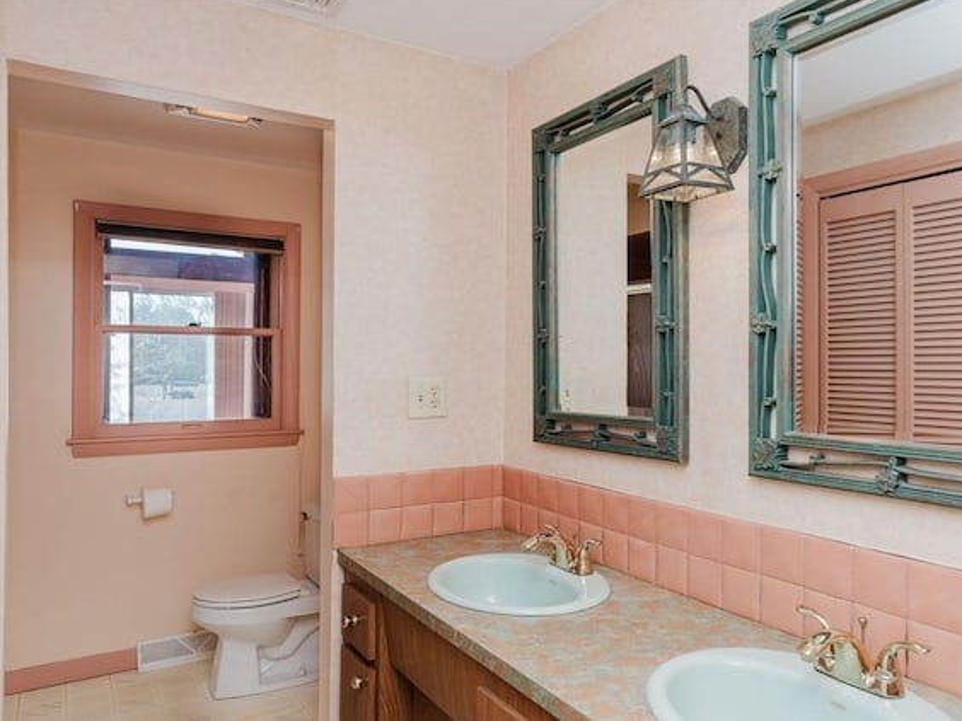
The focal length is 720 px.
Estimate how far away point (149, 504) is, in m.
3.04
